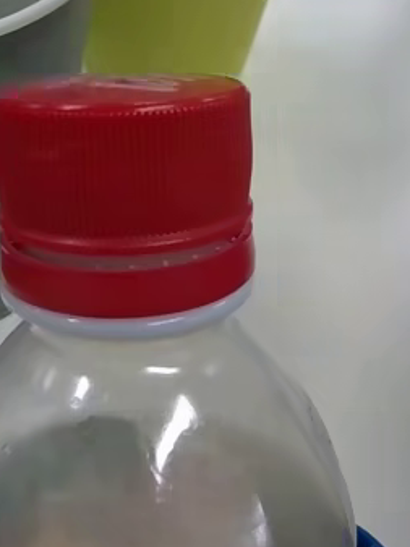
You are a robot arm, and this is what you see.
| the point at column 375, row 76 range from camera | 26.2 in |
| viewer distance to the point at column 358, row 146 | 23.5 in |
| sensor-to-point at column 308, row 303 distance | 18.9 in |
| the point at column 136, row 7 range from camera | 19.7 in |
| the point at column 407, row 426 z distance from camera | 17.0 in |
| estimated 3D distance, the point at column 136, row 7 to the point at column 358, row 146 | 9.2 in |
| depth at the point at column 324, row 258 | 20.0 in |
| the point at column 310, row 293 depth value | 19.1 in |
